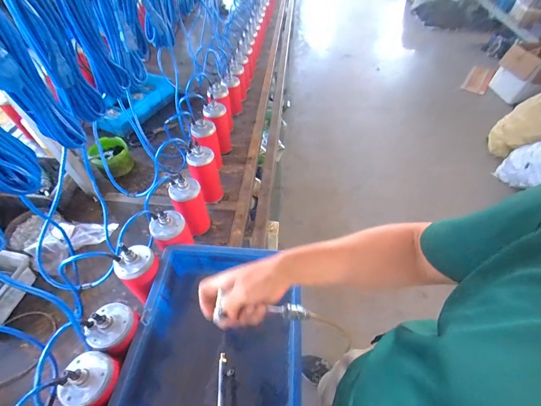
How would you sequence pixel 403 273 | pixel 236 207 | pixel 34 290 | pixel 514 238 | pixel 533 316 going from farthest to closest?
pixel 236 207
pixel 403 273
pixel 34 290
pixel 514 238
pixel 533 316

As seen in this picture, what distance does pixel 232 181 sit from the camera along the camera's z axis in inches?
35.54

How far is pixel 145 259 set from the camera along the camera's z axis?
1.726 ft

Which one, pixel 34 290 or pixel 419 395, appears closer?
pixel 419 395

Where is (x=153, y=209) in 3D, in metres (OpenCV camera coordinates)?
(-0.359, 0.020, 0.808)

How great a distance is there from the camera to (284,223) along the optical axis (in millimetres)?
1783

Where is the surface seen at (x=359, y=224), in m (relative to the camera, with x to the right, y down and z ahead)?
(0.656, 0.159, 1.949)

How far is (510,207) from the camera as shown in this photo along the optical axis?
0.856 feet

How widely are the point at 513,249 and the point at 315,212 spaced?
168.5 cm

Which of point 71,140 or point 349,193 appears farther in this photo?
point 349,193

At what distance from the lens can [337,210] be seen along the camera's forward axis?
1950 mm

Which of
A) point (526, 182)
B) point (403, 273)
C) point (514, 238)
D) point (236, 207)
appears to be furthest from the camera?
point (526, 182)

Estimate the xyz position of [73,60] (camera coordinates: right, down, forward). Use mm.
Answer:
(-357, -258, 478)

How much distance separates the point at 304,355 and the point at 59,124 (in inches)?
48.15

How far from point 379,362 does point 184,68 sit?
1500 millimetres

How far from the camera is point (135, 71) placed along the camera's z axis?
64.3 cm

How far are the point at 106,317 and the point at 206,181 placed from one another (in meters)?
0.446

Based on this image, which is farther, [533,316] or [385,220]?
[385,220]

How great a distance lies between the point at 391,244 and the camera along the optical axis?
0.421m

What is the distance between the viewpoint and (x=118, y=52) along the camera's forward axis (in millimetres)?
596

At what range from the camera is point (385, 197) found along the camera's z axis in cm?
200.1

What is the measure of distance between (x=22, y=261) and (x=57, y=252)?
6.8 centimetres

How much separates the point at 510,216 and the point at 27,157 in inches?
25.11
